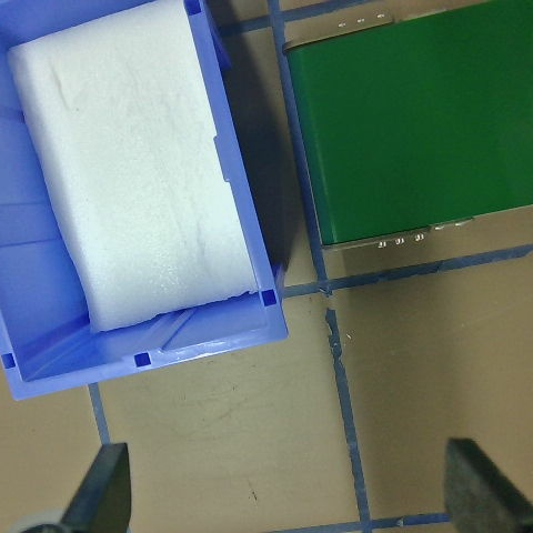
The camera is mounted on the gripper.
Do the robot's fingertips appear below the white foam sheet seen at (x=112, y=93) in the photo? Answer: Yes.
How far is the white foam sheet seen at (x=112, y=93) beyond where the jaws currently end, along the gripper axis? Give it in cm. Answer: 29.6 cm ahead.
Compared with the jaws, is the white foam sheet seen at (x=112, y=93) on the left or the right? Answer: My answer: left.
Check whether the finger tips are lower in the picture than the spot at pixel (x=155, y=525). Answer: No.
